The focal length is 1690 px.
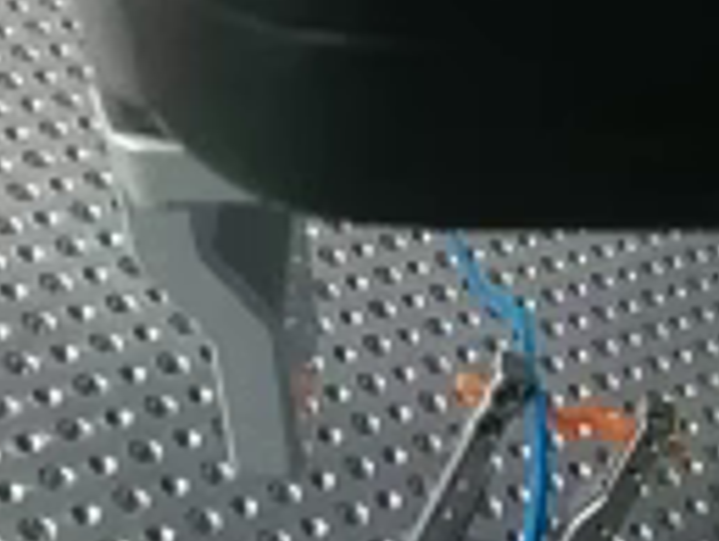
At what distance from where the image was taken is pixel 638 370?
0.58 metres

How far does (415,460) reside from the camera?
0.50 metres

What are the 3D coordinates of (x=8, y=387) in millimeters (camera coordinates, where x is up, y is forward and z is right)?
(-32, 473, -96)

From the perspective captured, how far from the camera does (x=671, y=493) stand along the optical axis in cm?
52.8

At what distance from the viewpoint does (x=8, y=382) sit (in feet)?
1.55

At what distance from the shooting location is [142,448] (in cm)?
47.3

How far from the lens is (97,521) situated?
1.456ft

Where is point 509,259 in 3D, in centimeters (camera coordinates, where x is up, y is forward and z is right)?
(0.4, 60.7, 5.4)

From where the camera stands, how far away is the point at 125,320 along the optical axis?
51.2cm

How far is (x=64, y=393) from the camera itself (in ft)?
1.57

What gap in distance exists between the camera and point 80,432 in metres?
0.47

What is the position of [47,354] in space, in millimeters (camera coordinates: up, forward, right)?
(-24, 489, -89)
